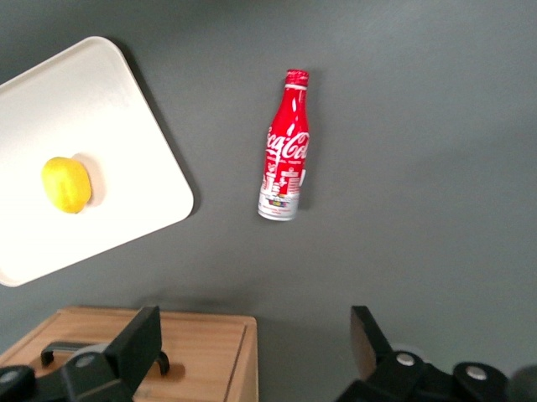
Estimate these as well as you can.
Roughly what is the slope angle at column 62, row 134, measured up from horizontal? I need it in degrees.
0°
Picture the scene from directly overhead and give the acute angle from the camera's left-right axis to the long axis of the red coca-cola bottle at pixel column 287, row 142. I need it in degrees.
82°
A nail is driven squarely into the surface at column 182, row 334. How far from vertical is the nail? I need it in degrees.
89°
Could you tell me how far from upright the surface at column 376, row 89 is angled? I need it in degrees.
90°
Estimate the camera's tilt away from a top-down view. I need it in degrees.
16°
